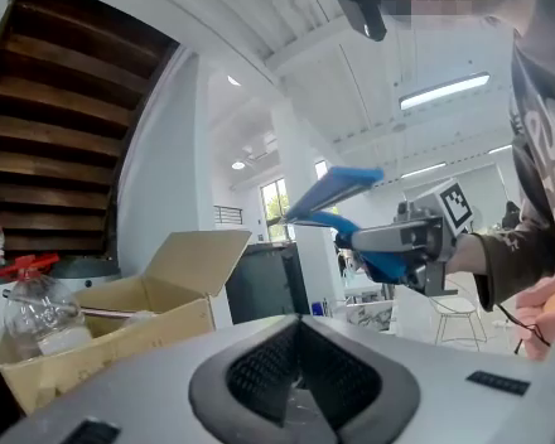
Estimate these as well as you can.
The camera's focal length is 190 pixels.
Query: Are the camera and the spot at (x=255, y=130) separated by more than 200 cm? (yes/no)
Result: yes
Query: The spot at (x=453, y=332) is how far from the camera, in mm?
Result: 1164 mm
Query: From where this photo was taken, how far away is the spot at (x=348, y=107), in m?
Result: 2.20 m
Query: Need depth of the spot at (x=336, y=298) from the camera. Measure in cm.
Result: 134 cm
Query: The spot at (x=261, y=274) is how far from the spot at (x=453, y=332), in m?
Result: 1.81 m
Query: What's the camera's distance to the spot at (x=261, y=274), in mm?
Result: 1164 mm
